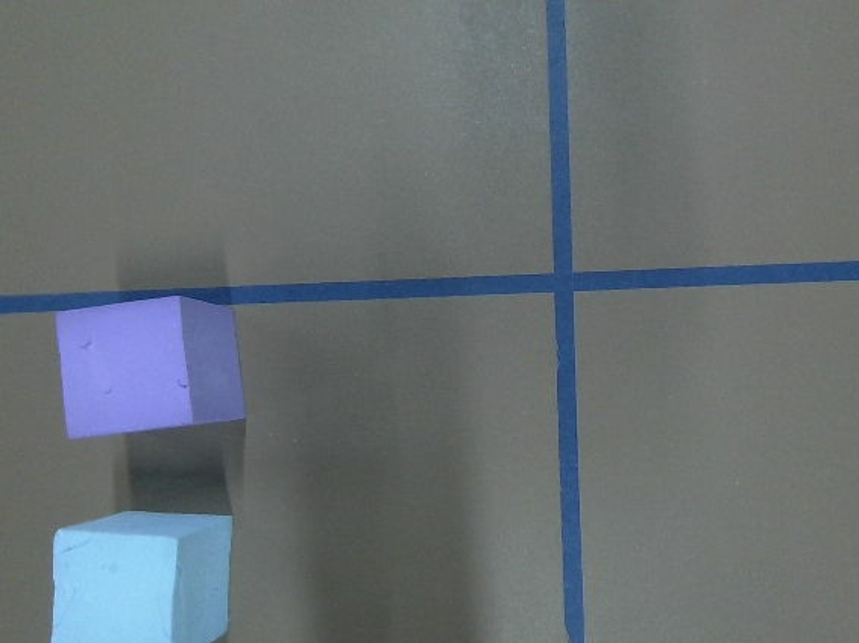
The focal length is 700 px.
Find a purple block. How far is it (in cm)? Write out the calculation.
Location: (146, 364)
Endpoints: (142, 301), (156, 428)
Apparent span = sqrt((156 - 142)^2 + (428 - 301)^2) = 128 px
Actual span: about 5.9 cm
Depth = focal length * actual span / apparent span = 700 * 5.9 / 128 = 32.3 cm
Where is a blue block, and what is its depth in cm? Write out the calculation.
Location: (140, 577)
Endpoints: (54, 587), (227, 595)
Apparent span = sqrt((227 - 54)^2 + (595 - 587)^2) = 173 px
Actual span: about 8.1 cm
Depth = focal length * actual span / apparent span = 700 * 8.1 / 173 = 32.8 cm
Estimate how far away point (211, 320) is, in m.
0.356
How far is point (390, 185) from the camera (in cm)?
38.2
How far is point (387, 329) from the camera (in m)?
0.379
